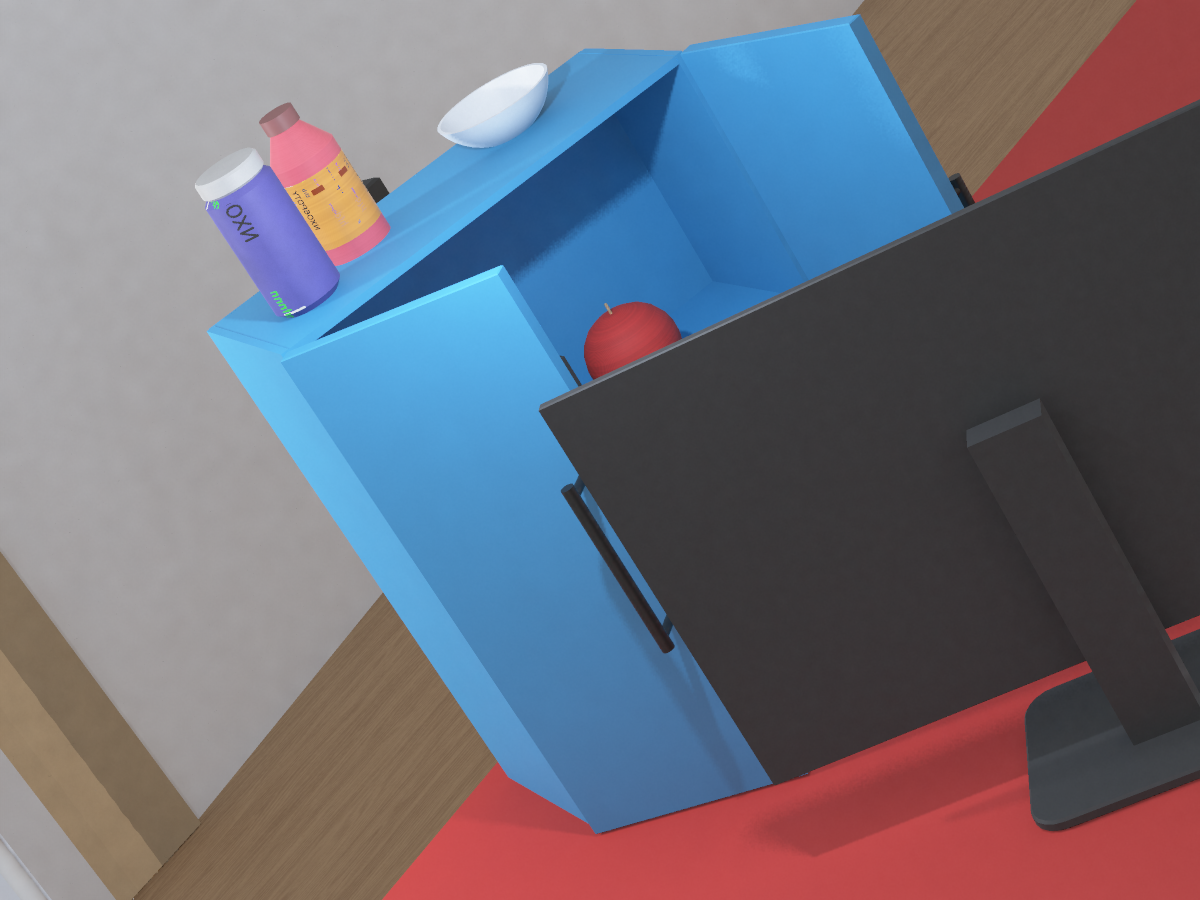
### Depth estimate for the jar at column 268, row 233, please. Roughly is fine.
2.1 metres.

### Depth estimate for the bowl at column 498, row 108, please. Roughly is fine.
2.3 metres.

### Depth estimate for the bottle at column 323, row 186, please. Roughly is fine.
2.2 metres.

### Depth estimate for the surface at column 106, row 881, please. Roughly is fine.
4.8 metres.

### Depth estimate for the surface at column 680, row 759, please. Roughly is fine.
2.2 metres.

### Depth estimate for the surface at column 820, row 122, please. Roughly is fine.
2.2 metres.

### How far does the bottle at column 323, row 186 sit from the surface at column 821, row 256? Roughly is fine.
0.4 metres.

